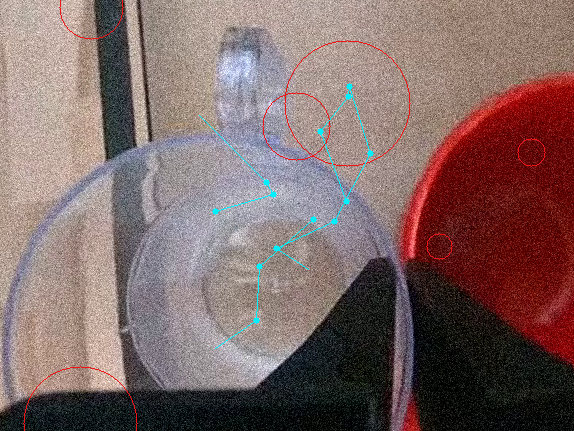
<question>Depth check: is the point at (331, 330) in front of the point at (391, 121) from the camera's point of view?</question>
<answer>yes</answer>
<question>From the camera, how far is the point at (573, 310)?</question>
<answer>0.170 metres</answer>
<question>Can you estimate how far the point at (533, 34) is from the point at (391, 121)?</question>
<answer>0.069 metres</answer>
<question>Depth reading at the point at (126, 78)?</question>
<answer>0.184 metres</answer>
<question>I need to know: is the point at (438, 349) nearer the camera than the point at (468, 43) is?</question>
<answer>yes</answer>
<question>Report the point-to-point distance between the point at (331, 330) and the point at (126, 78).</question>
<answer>0.142 metres</answer>
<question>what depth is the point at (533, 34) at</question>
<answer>0.198 metres</answer>
